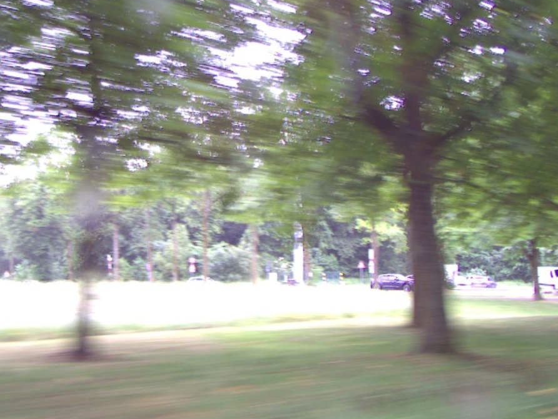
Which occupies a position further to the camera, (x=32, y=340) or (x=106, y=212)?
(x=32, y=340)

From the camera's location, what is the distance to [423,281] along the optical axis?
1105 centimetres

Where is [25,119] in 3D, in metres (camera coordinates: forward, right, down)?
(14.59, -6.26, -2.17)

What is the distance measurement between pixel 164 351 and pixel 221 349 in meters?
1.05

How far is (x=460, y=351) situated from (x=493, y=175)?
1158cm

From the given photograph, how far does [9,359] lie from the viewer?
9662 millimetres

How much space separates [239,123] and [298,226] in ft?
11.6

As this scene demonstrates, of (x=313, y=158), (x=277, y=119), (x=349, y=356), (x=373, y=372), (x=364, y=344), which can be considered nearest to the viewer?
(x=373, y=372)

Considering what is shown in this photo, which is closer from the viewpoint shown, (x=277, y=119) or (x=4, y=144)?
(x=4, y=144)

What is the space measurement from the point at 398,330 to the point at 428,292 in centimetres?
534

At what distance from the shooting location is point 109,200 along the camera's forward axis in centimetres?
1647

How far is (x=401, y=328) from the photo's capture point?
16.4 meters

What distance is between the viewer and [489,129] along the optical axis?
1929 centimetres

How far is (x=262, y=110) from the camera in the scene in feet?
44.5

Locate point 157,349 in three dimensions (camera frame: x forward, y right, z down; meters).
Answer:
(11.31, -2.29, 2.52)

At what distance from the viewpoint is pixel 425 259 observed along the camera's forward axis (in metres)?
11.0

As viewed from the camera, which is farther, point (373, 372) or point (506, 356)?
point (506, 356)

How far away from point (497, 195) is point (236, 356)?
1255 centimetres

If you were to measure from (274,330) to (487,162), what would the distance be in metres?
7.60

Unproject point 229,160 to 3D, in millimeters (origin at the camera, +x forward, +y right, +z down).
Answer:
(14039, -1140, -1076)

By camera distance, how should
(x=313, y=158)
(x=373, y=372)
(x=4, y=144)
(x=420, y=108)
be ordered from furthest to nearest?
(x=313, y=158) → (x=4, y=144) → (x=420, y=108) → (x=373, y=372)

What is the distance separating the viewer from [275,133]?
14021mm

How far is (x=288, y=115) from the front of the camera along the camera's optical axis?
15.9m
